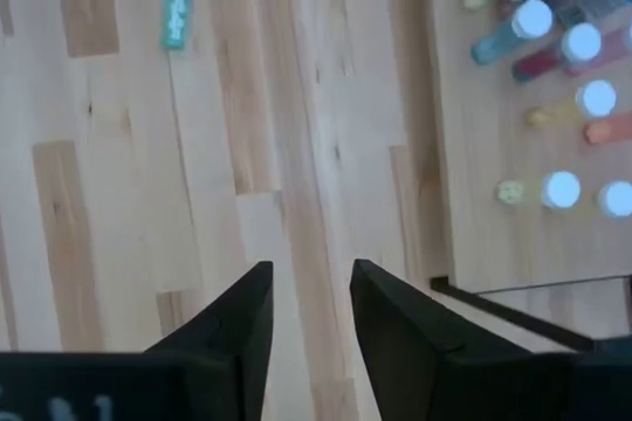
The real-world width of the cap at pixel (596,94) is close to 3.0 cm.
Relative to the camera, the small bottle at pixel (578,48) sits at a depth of 27.9 cm.
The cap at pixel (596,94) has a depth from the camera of 28.2 cm.
